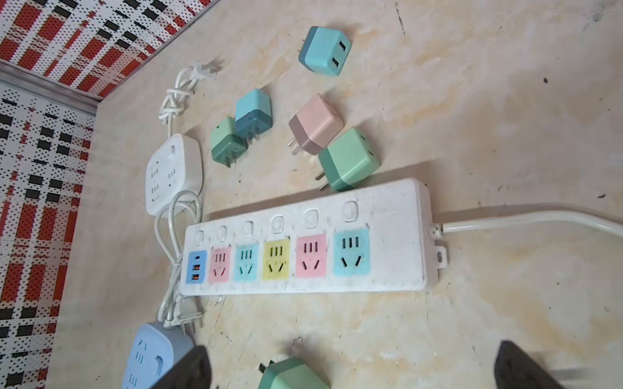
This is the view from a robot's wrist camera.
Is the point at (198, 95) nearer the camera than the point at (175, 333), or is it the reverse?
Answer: point at (175, 333)
